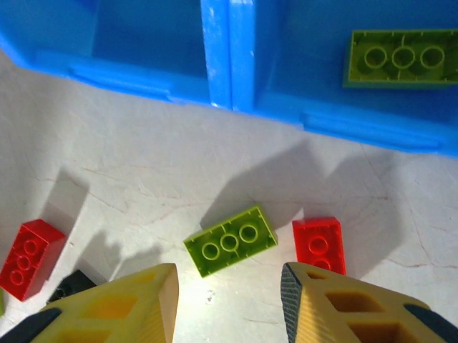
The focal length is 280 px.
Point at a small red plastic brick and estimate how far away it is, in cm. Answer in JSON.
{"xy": [318, 244], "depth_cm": 19.6}
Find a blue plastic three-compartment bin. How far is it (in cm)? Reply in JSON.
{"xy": [218, 64], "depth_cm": 13.8}
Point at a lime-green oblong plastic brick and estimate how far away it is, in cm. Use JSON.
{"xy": [230, 249], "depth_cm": 20.6}
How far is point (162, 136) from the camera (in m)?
0.233
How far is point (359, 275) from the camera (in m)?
0.211
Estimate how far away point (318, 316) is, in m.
0.060
